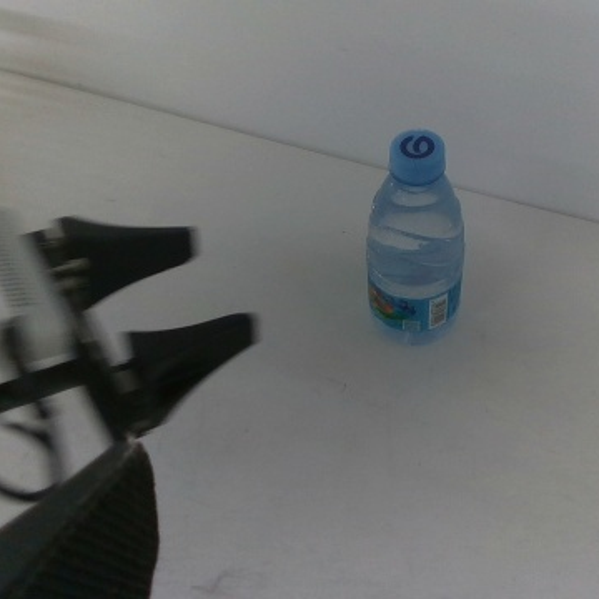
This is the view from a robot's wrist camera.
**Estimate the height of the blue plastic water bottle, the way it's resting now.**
It's 168 millimetres tall.

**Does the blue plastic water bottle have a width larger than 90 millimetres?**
No.

